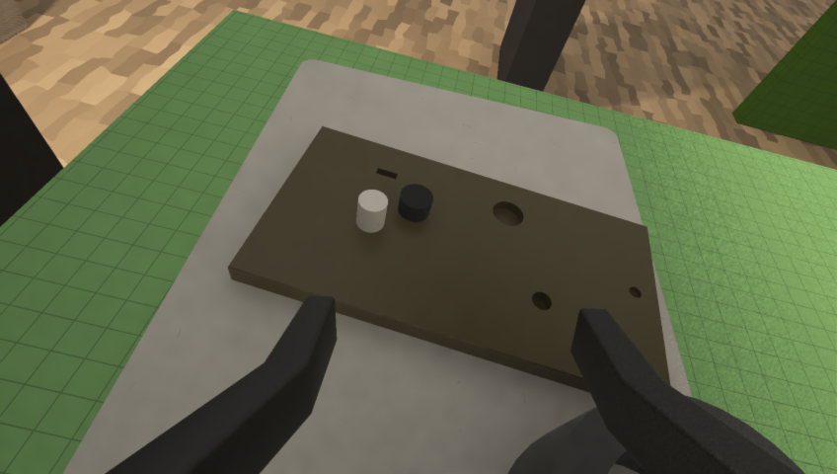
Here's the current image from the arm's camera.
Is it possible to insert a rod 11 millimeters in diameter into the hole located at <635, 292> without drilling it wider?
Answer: No
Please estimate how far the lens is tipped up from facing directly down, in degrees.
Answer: About 39°
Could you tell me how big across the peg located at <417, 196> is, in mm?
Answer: About 18 millimeters
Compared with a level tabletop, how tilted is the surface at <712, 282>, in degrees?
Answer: About 0°
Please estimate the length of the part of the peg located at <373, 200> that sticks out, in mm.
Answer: About 17 millimeters
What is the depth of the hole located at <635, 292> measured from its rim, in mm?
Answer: About 3 millimeters
